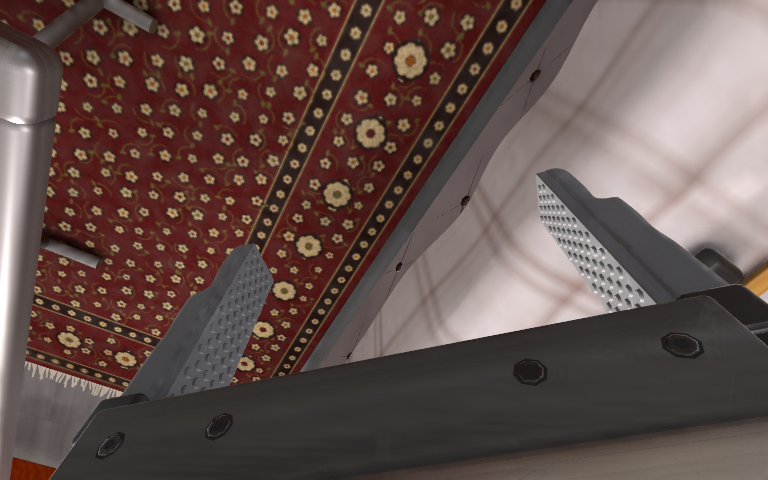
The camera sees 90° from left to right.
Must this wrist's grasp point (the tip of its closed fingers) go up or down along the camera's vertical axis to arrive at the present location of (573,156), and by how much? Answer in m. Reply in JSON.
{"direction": "up", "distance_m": 0.076}

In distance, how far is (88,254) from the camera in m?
0.924

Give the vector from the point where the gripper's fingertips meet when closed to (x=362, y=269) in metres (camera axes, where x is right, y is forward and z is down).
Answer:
(-0.057, 0.804, 0.077)

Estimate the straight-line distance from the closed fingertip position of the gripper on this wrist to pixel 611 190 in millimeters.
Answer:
281

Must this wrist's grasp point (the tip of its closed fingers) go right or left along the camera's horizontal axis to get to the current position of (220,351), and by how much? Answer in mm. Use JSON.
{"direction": "left", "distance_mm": 54}

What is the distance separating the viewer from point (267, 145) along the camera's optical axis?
31.46 inches

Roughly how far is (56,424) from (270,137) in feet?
4.271

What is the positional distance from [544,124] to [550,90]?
0.063m

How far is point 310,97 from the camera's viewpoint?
29.54 inches

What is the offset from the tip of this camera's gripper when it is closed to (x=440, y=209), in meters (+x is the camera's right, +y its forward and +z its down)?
(0.097, 0.537, -0.051)

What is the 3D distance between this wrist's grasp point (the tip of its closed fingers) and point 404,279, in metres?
0.455

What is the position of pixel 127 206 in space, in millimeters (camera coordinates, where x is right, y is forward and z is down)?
(-582, 873, -76)

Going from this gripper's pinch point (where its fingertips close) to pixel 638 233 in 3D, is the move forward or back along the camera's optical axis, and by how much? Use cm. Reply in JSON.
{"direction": "back", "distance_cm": 5.7}

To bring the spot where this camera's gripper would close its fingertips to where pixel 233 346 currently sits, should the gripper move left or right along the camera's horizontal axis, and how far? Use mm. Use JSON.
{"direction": "left", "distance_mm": 53}

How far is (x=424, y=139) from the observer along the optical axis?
2.594 ft

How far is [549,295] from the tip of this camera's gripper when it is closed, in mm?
307

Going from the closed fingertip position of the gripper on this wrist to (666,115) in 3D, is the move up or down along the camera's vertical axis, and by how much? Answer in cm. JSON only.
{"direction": "up", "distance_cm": 9.9}

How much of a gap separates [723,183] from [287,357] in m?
1.045

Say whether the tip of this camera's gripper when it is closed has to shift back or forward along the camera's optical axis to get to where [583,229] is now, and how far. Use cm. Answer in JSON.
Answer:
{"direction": "back", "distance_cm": 4.6}

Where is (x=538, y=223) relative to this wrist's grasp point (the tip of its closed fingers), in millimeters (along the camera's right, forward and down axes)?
(148, 226, -13)
